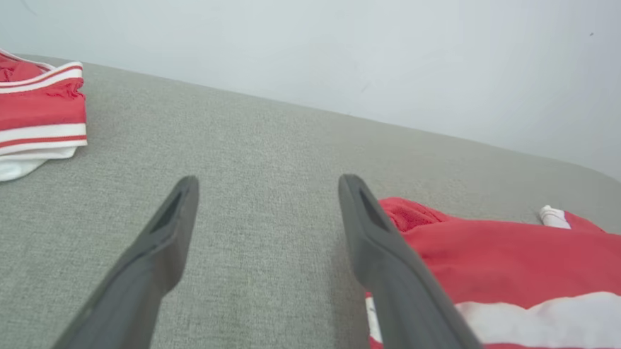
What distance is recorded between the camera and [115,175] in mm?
250

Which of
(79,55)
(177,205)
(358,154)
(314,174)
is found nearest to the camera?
(177,205)

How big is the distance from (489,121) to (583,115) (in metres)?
0.213

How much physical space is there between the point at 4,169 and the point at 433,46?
67.1 cm

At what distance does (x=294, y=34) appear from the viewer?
611 mm

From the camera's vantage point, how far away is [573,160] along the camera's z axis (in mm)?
862

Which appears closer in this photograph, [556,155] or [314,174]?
[314,174]

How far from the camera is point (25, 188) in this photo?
0.699 ft

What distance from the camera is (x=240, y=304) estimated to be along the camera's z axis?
20.3cm

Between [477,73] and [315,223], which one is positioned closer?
[315,223]

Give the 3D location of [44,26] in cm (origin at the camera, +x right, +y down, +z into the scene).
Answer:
(-45.5, -25.7, 52.8)

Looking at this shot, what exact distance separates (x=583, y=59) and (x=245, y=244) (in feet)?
2.649

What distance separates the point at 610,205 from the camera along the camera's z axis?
19.81 inches

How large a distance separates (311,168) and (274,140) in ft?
0.182

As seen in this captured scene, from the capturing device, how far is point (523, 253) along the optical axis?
0.261 metres

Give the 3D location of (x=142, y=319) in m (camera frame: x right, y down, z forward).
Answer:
(-0.035, 0.031, 0.067)

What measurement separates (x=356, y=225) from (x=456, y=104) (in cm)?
71.9

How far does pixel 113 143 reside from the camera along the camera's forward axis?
0.280 metres

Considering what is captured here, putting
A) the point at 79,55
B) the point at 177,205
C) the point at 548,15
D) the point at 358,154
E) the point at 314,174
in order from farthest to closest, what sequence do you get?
1. the point at 548,15
2. the point at 79,55
3. the point at 358,154
4. the point at 314,174
5. the point at 177,205

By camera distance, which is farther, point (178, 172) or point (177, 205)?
point (178, 172)

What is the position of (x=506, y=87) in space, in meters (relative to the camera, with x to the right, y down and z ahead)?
(0.387, -0.173, 0.735)

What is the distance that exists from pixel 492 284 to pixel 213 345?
173mm

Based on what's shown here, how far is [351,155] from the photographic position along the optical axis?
0.383 meters
